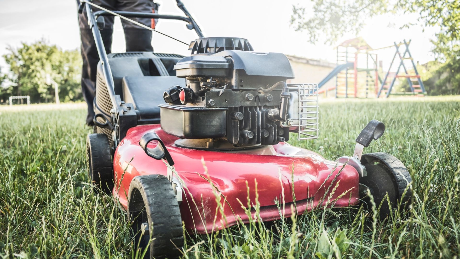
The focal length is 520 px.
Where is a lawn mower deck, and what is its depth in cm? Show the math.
Pixel: (235, 179)
Opposite edges: (114, 168), (357, 189)
Size in pixels = √((357 − 114)² + (189 − 168)²) = 244 px
Physical size ≈ 53.9 cm
Depth = focal length × physical size / size in pixels = 520 × 53.9 / 244 = 114.9 cm
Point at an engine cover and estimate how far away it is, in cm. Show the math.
Pixel: (229, 95)
Opposite edges: (159, 105), (290, 92)
Size in pixels = √((290 − 159)² + (105 − 92)²) = 132 px
Physical size ≈ 31.5 cm
Depth = focal length × physical size / size in pixels = 520 × 31.5 / 132 = 124.1 cm
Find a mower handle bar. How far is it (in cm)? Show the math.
Pixel: (147, 15)
Opposite edges: (94, 12), (199, 28)
Size in pixels = √((199 − 94)² + (28 − 12)²) = 106 px
Physical size ≈ 34.0 cm
Depth = focal length × physical size / size in pixels = 520 × 34.0 / 106 = 166.8 cm
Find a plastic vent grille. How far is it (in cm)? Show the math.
Pixel: (103, 103)
Opposite edges: (99, 71), (109, 142)
Size in pixels = √((109 − 99)² + (142 − 71)²) = 72 px
Physical size ≈ 23.7 cm
Depth = focal length × physical size / size in pixels = 520 × 23.7 / 72 = 171.2 cm
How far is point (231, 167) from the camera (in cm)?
114.4
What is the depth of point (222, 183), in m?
1.110
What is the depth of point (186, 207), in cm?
108.5
